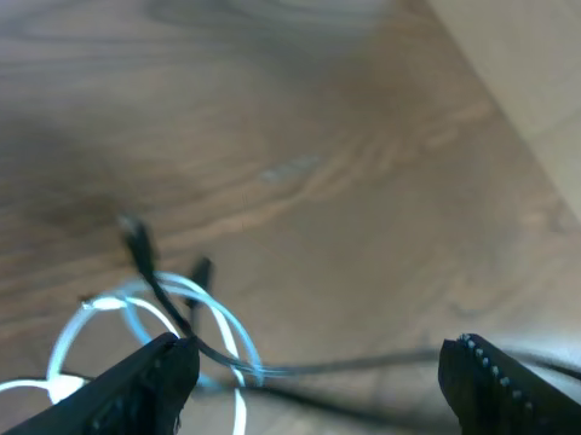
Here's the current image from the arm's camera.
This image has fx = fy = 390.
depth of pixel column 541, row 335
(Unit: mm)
Its depth is about 500 mm.
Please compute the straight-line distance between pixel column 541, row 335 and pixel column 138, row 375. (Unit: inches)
Close to 22.6 in.
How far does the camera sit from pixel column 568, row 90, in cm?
Its depth is about 62.2 cm.
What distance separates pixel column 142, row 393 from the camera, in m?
Its depth is about 0.078 m.
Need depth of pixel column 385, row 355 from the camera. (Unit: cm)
Approximately 38.4 cm.
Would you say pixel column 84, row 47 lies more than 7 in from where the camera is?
Yes
